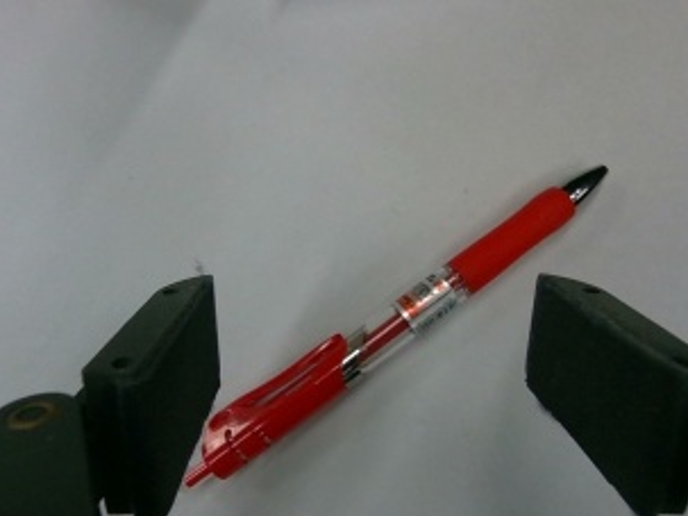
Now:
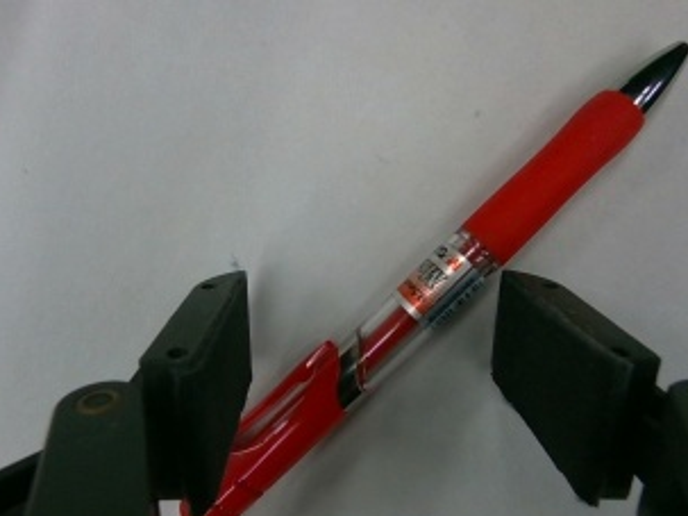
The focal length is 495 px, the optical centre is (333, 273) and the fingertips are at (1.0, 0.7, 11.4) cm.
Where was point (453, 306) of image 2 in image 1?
[435, 317]
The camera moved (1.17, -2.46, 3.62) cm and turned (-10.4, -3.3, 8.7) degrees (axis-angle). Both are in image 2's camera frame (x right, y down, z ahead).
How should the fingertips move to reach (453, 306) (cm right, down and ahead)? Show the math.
Match in image 1: (435, 317)
Lens distortion: small
Corrected for the turn = (435, 317) rotated by (10.4, 3.3, -8.7) degrees = (464, 209)
Parallax in y = 209 - 306 = -97 px
Pixels from centre = 209 - 273 = -64 px
Depth = (focal length * move down - pixels from centre * move ahead) / parallax = (495 * (-2.46) - (-64) * 3.62) / (-97) = (-1217.7 - (-231.68)) / (-97) = -986.02 / (-97) = 10.2 cm
Right of the camera = (x - centre x) * depth / focal length = (453 - 333) * 10.2 / 495 = 2.5 cm
Down from the camera = (y - centre y) * depth / focal length = (306 - 273) * 10.2 / 495 = 0.7 cm
From the fingertips = (right, down, depth) - fingertips = (2.5, 0.7, 10.2) - (1.0, 0.7, 11.4) = (1.5, 0.0, -1.2) cm
Between the fingers? yes
